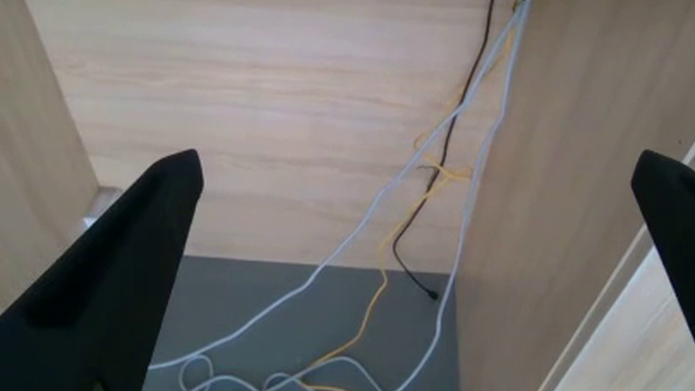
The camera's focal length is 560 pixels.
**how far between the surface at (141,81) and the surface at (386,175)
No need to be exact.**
~46 cm

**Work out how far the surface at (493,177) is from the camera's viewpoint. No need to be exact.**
~96 cm

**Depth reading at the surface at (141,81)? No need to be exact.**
~101 cm

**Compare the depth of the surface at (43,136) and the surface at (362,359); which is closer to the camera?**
the surface at (43,136)

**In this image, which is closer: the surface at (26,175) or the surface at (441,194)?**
the surface at (26,175)

